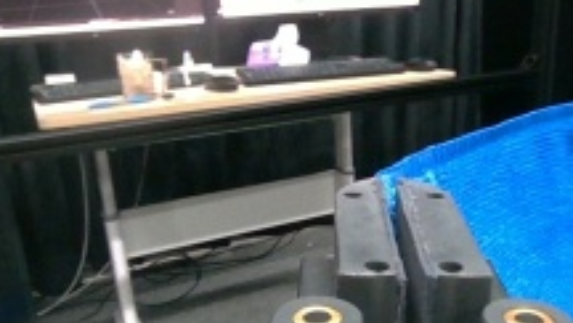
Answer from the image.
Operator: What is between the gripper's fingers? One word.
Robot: Cloth
Operator: Say which is more distant from the camera: the point at (139, 199) or the point at (446, 109).
Robot: the point at (446, 109)
Operator: how far behind the point at (465, 316), depth-wise, is the point at (258, 17)? I need it in m.
Robot: 1.62 m
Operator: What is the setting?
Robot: A room with a desk and dark curtains
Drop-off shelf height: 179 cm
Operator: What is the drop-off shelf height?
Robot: 179 cm
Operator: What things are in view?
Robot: Desk, keyboards, monitors, cables, blue cloth, gripper
Operator: Quick one: depth of the keyboard at pixel (327, 70)? I need it in m.
Robot: 1.50 m
